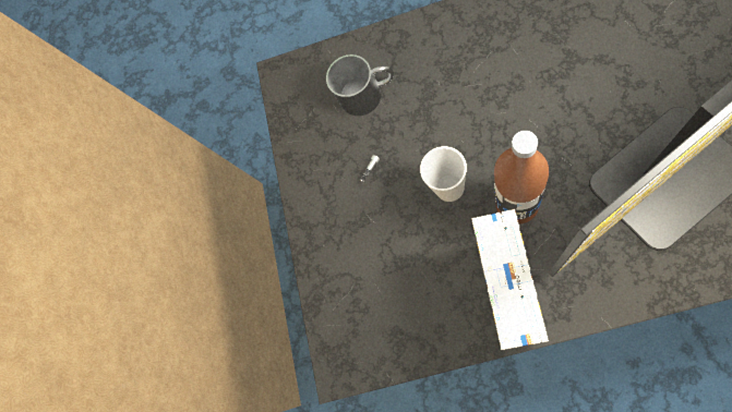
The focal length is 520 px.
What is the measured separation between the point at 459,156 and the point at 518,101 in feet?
0.68

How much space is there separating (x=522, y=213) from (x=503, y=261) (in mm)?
154

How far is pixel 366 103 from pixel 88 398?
0.66 m

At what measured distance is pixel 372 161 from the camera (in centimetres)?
97.9

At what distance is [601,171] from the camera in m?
0.87

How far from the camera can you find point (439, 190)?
82.8 cm

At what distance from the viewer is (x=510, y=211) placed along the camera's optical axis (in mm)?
705

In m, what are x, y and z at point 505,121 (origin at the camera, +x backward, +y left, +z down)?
(-0.947, -0.260, -0.157)

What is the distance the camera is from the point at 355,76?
40.74 inches

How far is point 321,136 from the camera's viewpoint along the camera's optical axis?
3.386ft

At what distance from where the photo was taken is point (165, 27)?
2050mm

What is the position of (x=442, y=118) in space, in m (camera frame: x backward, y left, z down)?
(-0.979, -0.147, -0.167)

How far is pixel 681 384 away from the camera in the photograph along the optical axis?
1.33 metres

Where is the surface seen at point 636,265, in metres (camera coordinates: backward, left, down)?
(-0.833, -0.445, 0.097)

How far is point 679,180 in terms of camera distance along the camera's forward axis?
0.84 metres

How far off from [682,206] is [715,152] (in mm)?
111
